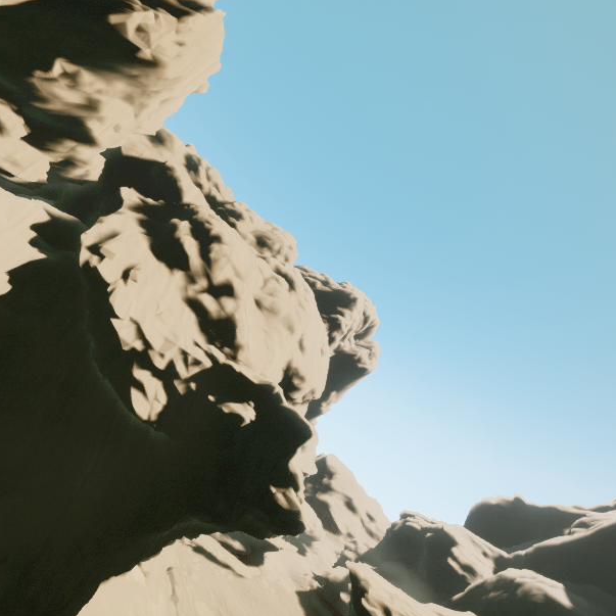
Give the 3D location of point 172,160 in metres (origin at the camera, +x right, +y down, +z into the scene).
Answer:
(-16.77, -18.10, 39.98)

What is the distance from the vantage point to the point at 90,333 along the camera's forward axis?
17101 millimetres

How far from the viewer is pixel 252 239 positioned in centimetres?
3982

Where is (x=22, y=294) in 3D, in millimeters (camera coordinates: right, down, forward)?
(-15049, -689, 16939)

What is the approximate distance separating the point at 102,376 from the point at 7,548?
7.75 meters

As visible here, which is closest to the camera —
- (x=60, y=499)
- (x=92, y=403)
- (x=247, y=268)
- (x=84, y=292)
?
(x=60, y=499)

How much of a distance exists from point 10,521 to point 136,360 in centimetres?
835

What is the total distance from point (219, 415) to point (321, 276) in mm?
44092

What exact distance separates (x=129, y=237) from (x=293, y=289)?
16.5 meters

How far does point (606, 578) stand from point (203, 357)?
56869mm

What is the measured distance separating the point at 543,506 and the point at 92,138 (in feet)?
280

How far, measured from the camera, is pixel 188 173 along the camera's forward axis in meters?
41.9

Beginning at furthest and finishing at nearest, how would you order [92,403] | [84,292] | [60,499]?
[84,292]
[92,403]
[60,499]

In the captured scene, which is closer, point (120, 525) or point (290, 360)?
point (120, 525)

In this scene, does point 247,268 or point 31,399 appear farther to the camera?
point 247,268

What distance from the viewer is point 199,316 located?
76.4 feet

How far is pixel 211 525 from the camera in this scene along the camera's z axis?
20.5 m

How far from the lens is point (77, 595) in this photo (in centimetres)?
1496

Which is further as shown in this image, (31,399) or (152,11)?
(152,11)

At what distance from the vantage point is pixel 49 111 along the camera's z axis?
22.8m

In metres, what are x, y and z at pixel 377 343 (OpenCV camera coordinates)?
(14.75, 7.67, 70.00)

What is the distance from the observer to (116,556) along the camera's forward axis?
1613 centimetres

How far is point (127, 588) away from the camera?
27.9 meters
